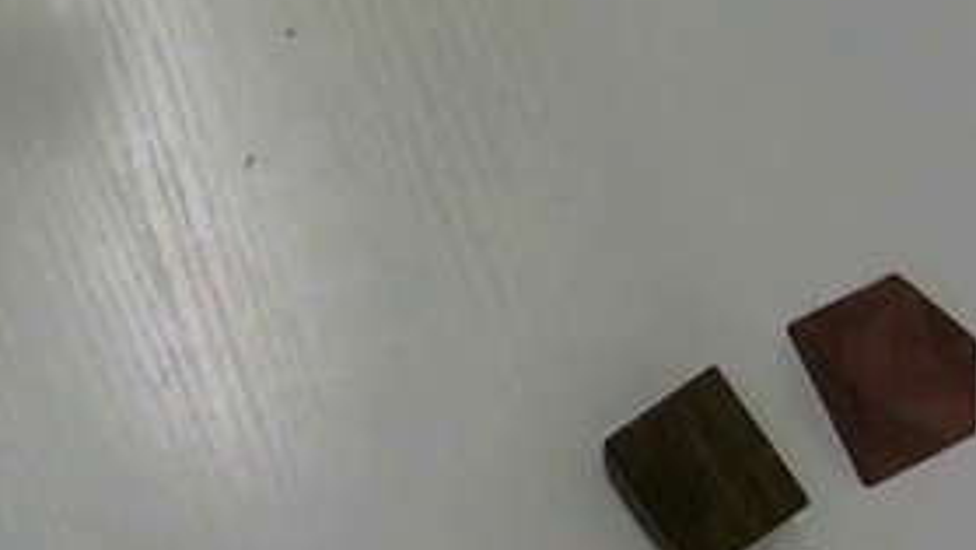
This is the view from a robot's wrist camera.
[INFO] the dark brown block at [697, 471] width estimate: 3.1 centimetres
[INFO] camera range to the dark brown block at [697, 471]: 28.6 centimetres
